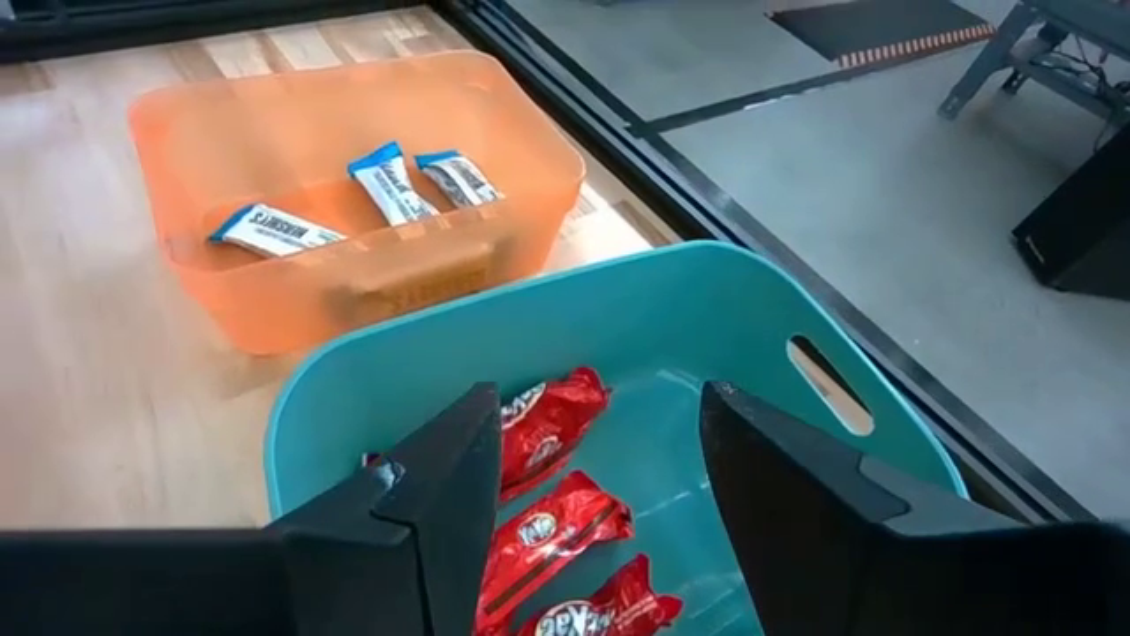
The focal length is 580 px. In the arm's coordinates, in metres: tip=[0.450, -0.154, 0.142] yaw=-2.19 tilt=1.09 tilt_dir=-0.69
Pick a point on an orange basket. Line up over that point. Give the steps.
Orange basket: pixel (354, 175)
Where the gripper would land: (544, 601)
Error right in the picture ≈ -0.115 m
Error up in the picture ≈ 0.215 m
Picture right, in the arm's axes = (cos(yaw), sin(yaw)) = (cos(-2.19), sin(-2.19)) = (-0.580, -0.814)
Picture up, in the arm's axes = (-sin(yaw), cos(yaw)) = (0.814, -0.580)
Move = error right × picture right + error up × picture up = -0.115 × (-0.580, -0.814) + 0.215 × (0.814, -0.580) = (0.242, -0.031) m
Goal = tip + move = (0.450, -0.154) + (0.242, -0.031) = (0.692, -0.185) m
Length of the move = √(0.242² + (-0.031)²) = 0.244 m
Lined up to begin with (within 0.02 m)? 0.244 ≥ 0.02, so no
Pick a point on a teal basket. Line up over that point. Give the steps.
Teal basket: pixel (742, 318)
Where the gripper would land: (544, 601)
Error right in the picture ≈ 0.083 m
Error up in the picture ≈ 0.113 m
Picture right, in the arm's axes = (cos(yaw), sin(yaw)) = (cos(-2.19), sin(-2.19)) = (-0.580, -0.814)
Picture up, in the arm's axes = (-sin(yaw), cos(yaw)) = (0.814, -0.580)
Move = error right × picture right + error up × picture up = 0.083 × (-0.580, -0.814) + 0.113 × (0.814, -0.580) = (0.044, -0.133) m
Goal = tip + move = (0.450, -0.154) + (0.044, -0.133) = (0.494, -0.287) m
Length of the move = √(0.044² + (-0.133)²) = 0.140 m
Lined up to begin with (within 0.02 m)? 0.140 ≥ 0.02, so no
